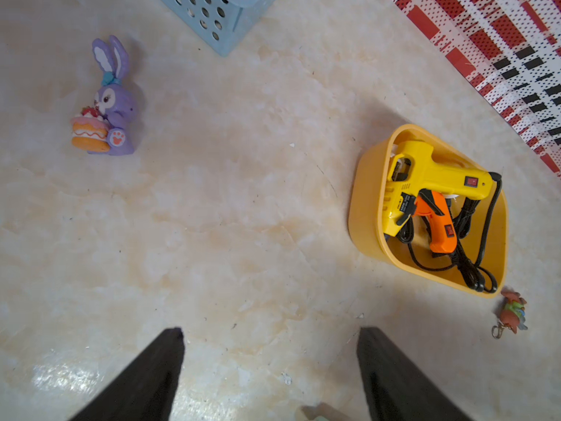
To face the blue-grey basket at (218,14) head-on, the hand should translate 45 millimetres to the left and 128 millimetres up.
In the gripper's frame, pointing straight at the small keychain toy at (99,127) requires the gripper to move up.
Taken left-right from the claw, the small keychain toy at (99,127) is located 130 millimetres to the left.
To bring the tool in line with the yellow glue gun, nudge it right.
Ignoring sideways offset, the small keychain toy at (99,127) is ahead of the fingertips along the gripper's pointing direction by 130 millimetres.
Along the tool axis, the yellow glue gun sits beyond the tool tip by 195 millimetres.
